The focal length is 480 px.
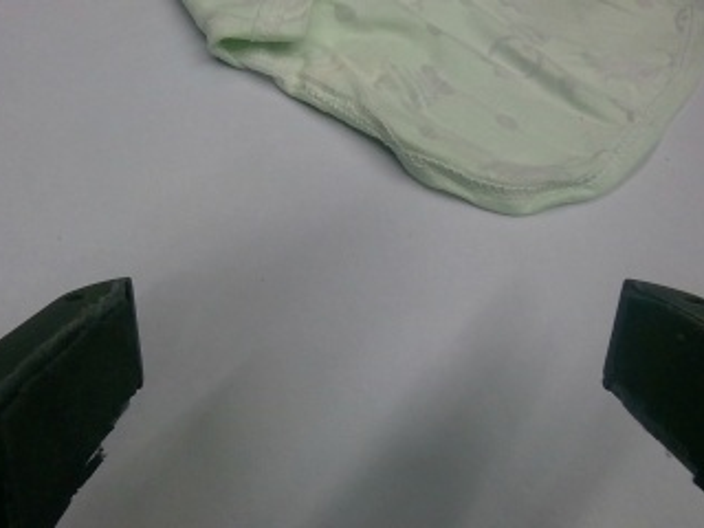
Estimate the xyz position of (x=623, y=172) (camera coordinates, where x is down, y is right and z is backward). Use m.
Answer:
(-0.032, 0.095, -0.171)

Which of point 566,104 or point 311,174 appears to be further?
point 566,104

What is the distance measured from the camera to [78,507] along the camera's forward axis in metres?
0.098

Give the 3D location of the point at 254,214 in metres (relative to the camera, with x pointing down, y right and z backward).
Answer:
(-0.015, -0.030, -0.144)

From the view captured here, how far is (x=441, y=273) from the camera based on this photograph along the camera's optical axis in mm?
142

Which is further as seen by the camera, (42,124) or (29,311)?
(42,124)

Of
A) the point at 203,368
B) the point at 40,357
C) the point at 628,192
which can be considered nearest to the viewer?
the point at 40,357

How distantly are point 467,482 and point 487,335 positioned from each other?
39 millimetres

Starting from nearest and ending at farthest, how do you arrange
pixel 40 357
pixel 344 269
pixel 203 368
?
1. pixel 40 357
2. pixel 203 368
3. pixel 344 269

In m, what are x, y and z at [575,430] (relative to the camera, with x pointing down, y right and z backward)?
(0.042, 0.057, -0.123)

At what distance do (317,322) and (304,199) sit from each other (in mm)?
42

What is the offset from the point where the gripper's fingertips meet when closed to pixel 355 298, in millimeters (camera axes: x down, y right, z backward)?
(2, -4, -20)

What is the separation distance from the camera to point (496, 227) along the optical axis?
0.507 ft

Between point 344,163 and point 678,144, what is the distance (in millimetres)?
133

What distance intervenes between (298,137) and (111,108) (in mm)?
65

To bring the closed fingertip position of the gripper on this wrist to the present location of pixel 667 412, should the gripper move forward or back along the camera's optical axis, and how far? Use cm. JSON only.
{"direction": "back", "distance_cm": 3.8}

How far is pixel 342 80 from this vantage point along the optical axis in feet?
0.567

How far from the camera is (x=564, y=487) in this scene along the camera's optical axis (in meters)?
0.115

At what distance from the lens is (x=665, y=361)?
0.248 feet

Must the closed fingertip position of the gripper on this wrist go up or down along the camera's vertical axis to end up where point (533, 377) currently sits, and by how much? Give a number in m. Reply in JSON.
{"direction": "down", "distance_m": 0.023}

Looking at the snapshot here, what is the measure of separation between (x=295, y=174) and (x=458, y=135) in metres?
0.059

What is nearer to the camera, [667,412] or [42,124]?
[667,412]

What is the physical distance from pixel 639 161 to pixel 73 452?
19.5 centimetres

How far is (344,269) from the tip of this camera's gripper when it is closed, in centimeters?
2.6

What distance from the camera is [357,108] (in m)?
0.166

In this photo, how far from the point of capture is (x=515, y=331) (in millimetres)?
136

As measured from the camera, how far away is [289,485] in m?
0.107
